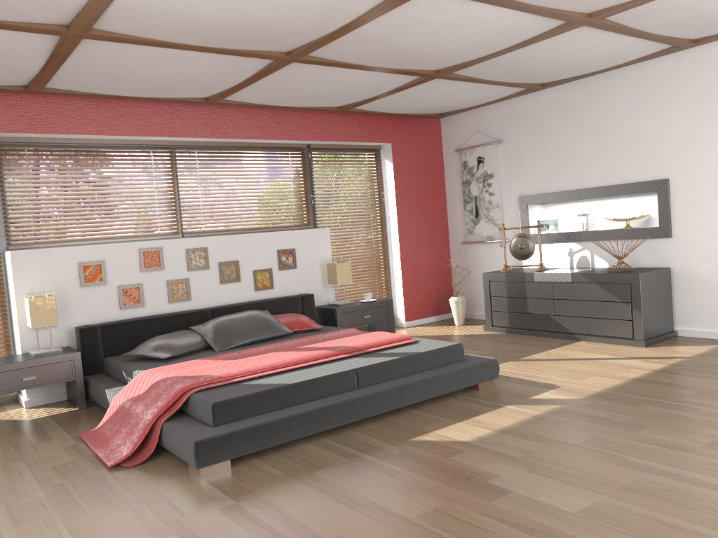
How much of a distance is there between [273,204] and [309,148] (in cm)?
77

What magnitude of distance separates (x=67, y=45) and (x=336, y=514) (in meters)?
3.06

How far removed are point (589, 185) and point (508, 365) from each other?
2.19 m

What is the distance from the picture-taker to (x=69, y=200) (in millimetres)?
5188

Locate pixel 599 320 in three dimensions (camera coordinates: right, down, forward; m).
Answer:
(2.09, 0.45, 5.40)

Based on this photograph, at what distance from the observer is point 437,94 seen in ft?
18.9

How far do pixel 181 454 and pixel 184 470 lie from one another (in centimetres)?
8

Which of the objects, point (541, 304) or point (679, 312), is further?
point (541, 304)

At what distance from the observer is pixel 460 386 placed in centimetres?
405

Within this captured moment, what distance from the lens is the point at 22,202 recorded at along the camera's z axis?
16.3 feet

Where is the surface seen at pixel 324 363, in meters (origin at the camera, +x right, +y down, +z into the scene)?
(-0.22, 0.60, 3.95)

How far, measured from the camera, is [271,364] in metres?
3.83

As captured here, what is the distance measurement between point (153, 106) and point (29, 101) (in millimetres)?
967

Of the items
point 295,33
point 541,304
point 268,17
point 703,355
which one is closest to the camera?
point 268,17

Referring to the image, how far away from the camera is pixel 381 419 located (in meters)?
3.72

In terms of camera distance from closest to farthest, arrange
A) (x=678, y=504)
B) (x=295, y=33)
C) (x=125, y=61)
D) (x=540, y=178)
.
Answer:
(x=678, y=504) < (x=295, y=33) < (x=125, y=61) < (x=540, y=178)

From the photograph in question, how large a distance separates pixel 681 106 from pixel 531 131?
1540 millimetres

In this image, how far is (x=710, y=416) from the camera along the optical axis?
3.29 m

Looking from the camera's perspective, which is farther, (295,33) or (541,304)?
(541,304)

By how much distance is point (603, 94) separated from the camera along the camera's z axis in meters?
5.76

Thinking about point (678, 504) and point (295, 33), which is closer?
point (678, 504)

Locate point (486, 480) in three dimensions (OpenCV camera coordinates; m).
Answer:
(0.55, 0.92, 2.71)

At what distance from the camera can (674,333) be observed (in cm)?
536
